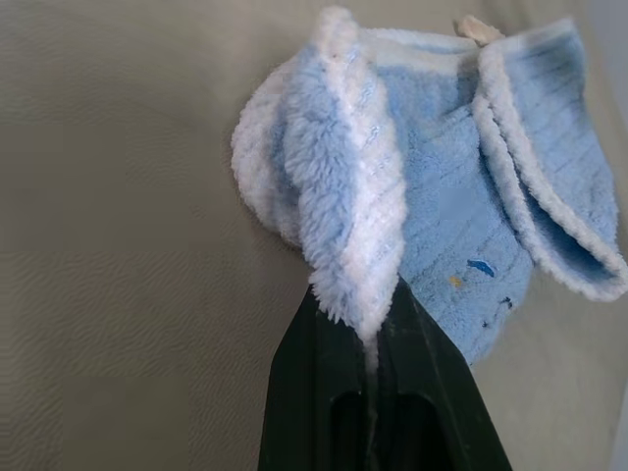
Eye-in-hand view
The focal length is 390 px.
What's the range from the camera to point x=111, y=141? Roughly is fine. 9 centimetres
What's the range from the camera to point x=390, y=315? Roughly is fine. 7 centimetres
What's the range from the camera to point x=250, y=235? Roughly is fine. 10 centimetres
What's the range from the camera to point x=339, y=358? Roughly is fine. 6 centimetres
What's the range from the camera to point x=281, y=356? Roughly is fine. 6 centimetres
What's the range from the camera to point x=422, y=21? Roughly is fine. 17 centimetres
